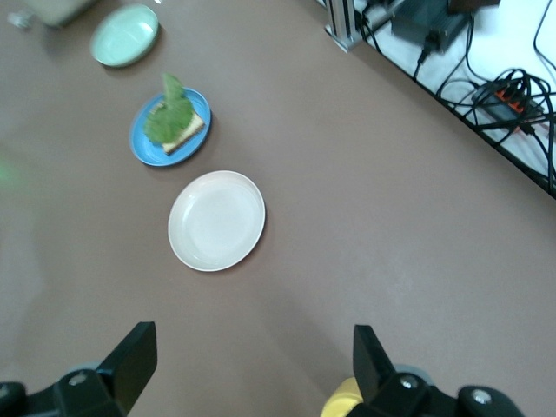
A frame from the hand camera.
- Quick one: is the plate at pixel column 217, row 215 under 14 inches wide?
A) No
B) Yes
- B)
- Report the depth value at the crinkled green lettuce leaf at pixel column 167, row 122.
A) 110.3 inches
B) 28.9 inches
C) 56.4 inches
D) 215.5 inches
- B)
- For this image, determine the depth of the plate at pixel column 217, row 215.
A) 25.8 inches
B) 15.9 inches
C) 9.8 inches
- A)
